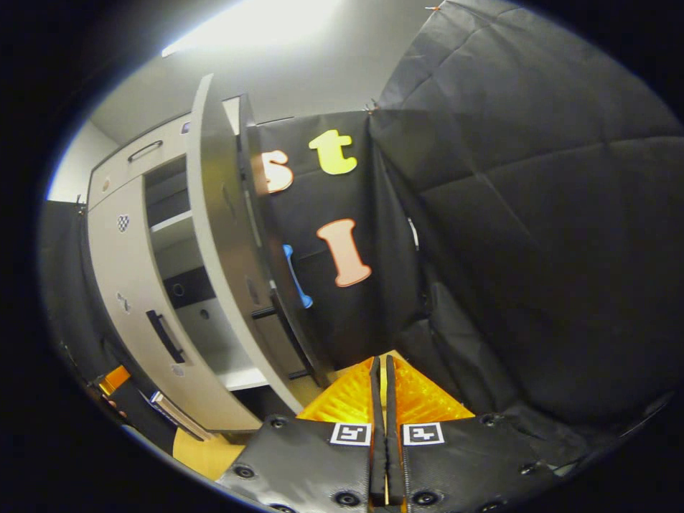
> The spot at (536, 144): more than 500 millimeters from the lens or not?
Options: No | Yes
No
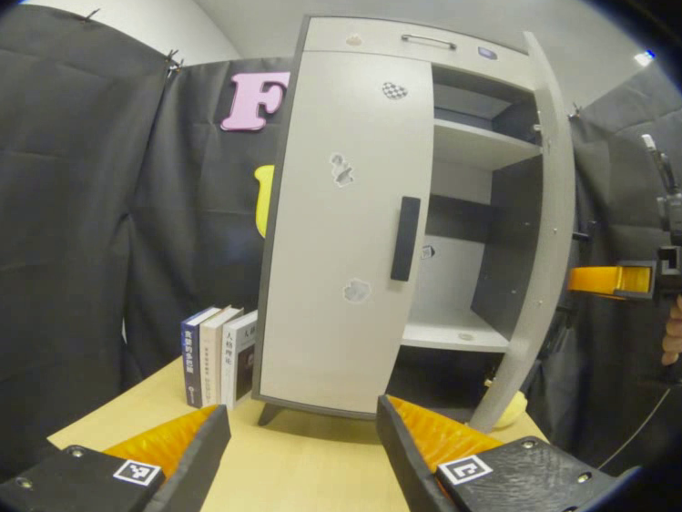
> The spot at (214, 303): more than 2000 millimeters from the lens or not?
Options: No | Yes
No
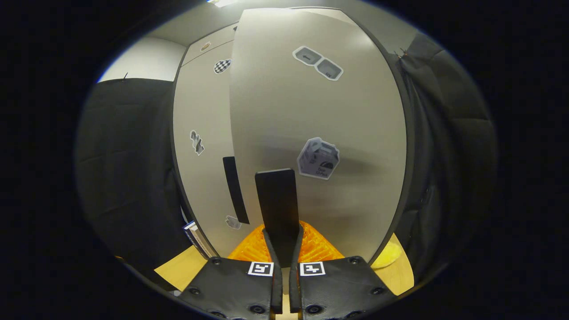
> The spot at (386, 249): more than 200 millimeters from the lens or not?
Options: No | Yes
Yes
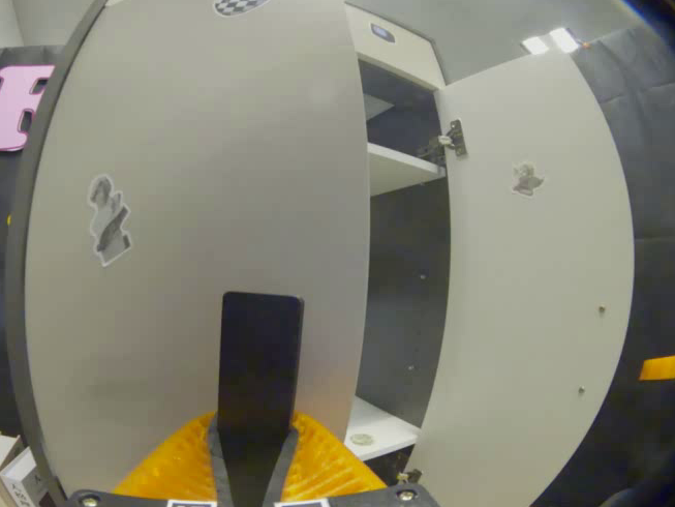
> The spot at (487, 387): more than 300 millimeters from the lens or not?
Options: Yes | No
No
